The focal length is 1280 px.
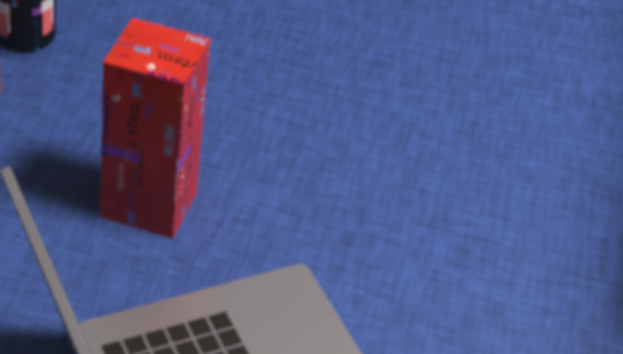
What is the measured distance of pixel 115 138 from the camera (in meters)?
1.081

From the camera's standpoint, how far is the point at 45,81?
128.0 centimetres

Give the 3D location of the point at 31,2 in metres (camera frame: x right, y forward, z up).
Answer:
(-0.280, 1.260, 0.175)

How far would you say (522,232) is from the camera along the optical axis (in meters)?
1.208

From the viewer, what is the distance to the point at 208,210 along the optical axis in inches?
46.32

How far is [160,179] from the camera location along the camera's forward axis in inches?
43.23

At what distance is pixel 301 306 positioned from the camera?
109.1 centimetres

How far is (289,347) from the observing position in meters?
1.057

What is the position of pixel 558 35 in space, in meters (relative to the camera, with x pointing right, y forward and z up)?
(0.269, 1.441, 0.156)

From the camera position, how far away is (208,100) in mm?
1289

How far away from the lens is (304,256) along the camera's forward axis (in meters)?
1.150
